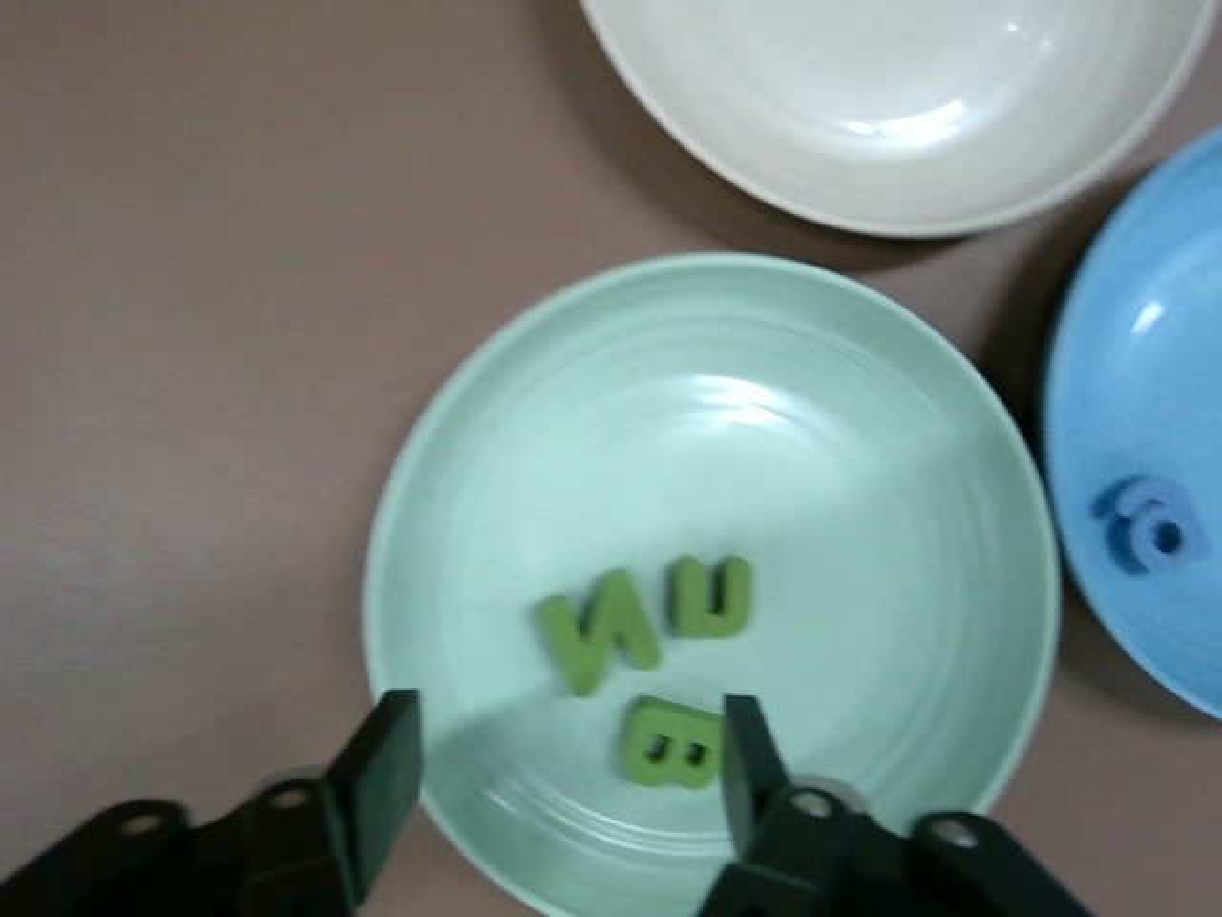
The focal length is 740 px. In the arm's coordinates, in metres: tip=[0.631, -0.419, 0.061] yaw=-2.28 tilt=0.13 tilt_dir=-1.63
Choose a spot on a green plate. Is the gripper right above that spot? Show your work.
Green plate: pixel (711, 409)
Going straight down, the gripper lands at: (563, 677)
Gap right in the image ~ 0.046 m
Gap up in the image ~ 0.078 m
Image right, in the arm's axes = (cos(yaw), sin(yaw)) = (cos(-2.28), sin(-2.28)) = (-0.651, -0.759)
Image up, in the arm's axes = (-sin(yaw), cos(yaw)) = (0.759, -0.651)
Move = gap right * image right + gap up * image up = 0.046 * (-0.651, -0.759) + 0.078 * (0.759, -0.651) = (0.029, -0.086) m
Goal = tip + move = (0.631, -0.419) + (0.029, -0.086) = (0.660, -0.505) m
Distance to move = sqrt(0.029**2 + (-0.086)**2) = 0.091 m
Lined up (within 0.02 m)? 0.091 >= 0.02, so no
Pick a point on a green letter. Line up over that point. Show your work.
Green letter: pixel (617, 616)
Going straight down, the gripper lands at: (563, 677)
Gap right in the image ~ 0.016 m
Gap up in the image ~ 0.016 m
Image right, in the arm's axes = (cos(yaw), sin(yaw)) = (cos(-2.28), sin(-2.28)) = (-0.651, -0.759)
Image up, in the arm's axes = (-sin(yaw), cos(yaw)) = (0.759, -0.651)
Move = gap right * image right + gap up * image up = 0.016 * (-0.651, -0.759) + 0.016 * (0.759, -0.651) = (0.002, -0.023) m
Goal = tip + move = (0.631, -0.419) + (0.002, -0.023) = (0.633, -0.442) m
Distance to move = sqrt(0.002**2 + (-0.023)**2) = 0.023 m
Lined up before the move (within 0.02 m)? 0.023 >= 0.02, so no
